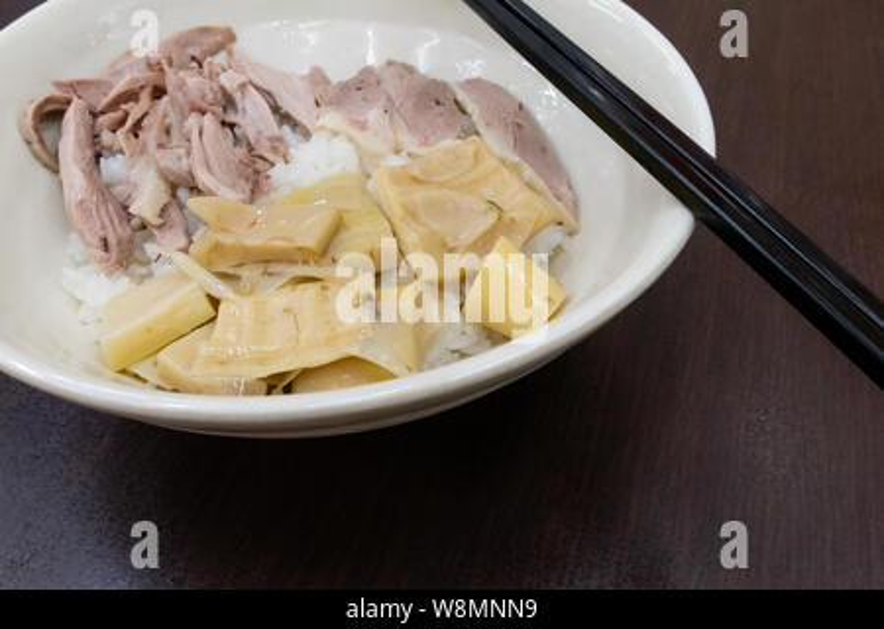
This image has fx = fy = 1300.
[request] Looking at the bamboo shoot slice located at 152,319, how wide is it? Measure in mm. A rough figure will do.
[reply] 15 mm
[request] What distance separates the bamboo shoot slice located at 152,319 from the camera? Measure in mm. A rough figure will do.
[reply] 293 mm
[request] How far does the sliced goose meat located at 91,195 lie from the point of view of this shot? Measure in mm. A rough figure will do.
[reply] 325 mm
